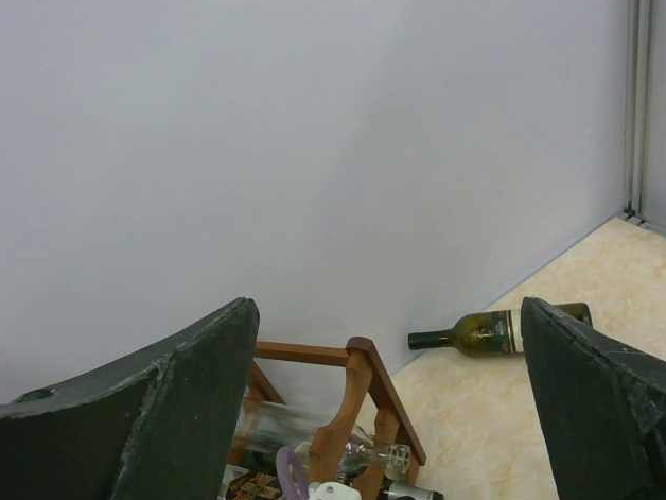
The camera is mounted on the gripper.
The depth of the point at [76, 174] is fifty centimetres.
The estimated depth of the point at [328, 188] from the camera is sixty-two centimetres.
Of the point at [514, 131] and the point at [316, 148], the more remote from the camera is the point at [514, 131].
The vector from the point at [328, 188] to the point at [221, 39] has a length of twenty-two centimetres.
Given the point at [221, 39] and the point at [237, 228], the farther one from the lens is the point at [237, 228].
The depth at the point at [210, 53] is fifty centimetres.
